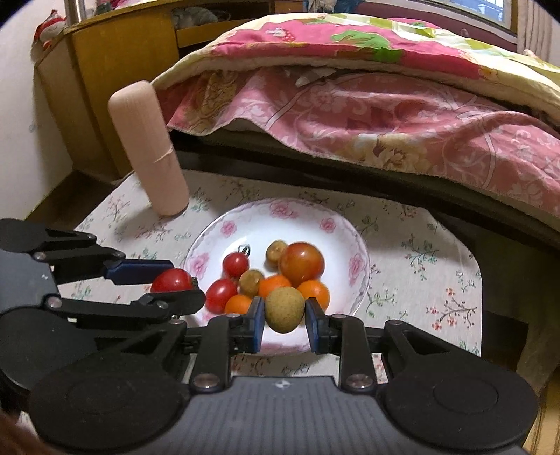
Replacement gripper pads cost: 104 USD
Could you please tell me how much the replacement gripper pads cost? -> The replacement gripper pads cost 104 USD.
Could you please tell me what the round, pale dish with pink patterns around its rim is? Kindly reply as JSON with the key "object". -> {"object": "plate"}
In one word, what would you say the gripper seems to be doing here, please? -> Grasping
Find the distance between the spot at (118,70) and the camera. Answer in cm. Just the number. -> 50
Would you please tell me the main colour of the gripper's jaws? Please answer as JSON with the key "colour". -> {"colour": "black"}
